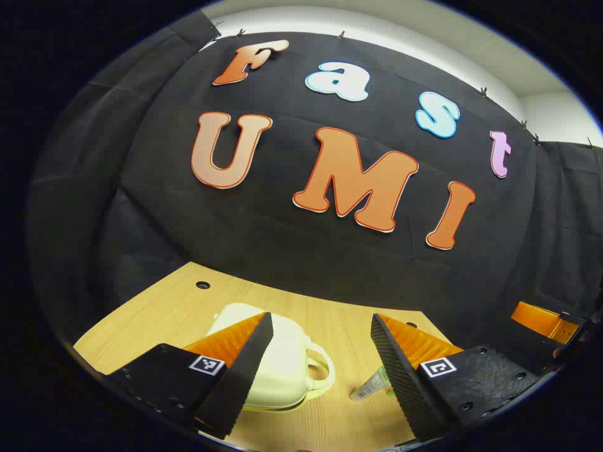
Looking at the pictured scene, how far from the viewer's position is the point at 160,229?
2.427 ft

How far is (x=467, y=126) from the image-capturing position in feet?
1.535

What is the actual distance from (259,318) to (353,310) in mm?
731

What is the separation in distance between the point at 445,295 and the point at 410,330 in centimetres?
81.8

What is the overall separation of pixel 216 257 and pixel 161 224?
315mm

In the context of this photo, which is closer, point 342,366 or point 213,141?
point 342,366

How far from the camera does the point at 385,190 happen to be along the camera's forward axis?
2.050ft

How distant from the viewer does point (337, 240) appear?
70.1 cm

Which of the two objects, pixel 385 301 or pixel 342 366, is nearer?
pixel 342 366

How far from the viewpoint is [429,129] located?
21.34 inches

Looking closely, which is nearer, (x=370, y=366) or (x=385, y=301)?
(x=370, y=366)

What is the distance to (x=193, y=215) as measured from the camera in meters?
0.709

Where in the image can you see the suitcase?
(284, 370)

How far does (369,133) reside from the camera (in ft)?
1.898

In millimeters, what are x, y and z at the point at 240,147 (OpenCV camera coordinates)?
(-212, -297, 611)

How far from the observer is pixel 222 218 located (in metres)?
0.705

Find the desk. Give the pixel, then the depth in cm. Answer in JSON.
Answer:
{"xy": [174, 311], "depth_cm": 48.7}

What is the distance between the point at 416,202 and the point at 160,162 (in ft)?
3.350

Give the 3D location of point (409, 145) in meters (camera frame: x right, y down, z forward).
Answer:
(0.369, -0.323, 0.577)
